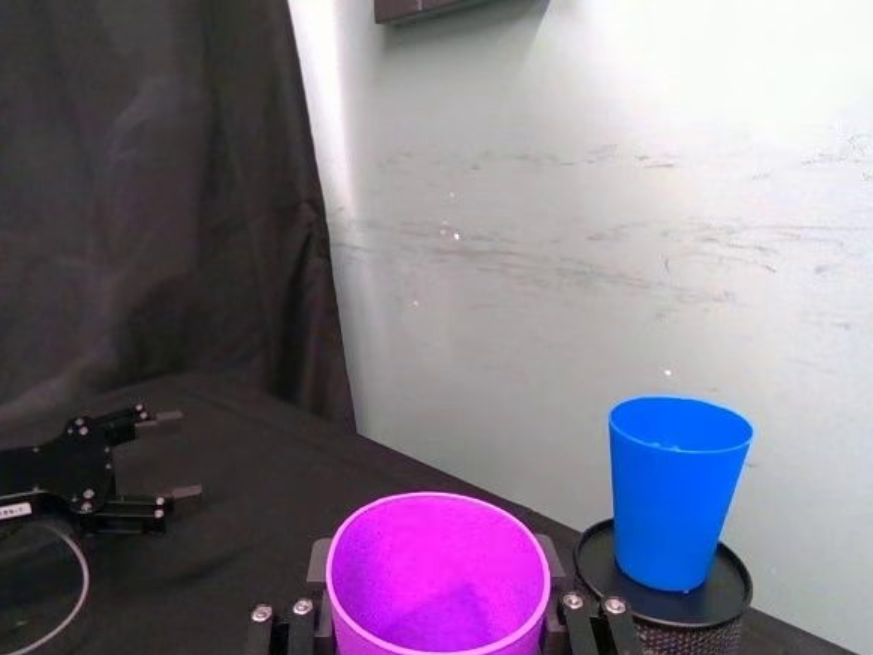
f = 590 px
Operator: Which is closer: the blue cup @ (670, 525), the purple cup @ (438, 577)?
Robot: the purple cup
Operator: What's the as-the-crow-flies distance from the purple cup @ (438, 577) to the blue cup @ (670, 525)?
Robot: roughly 6.1 inches
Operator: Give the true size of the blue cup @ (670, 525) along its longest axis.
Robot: roughly 3.7 inches
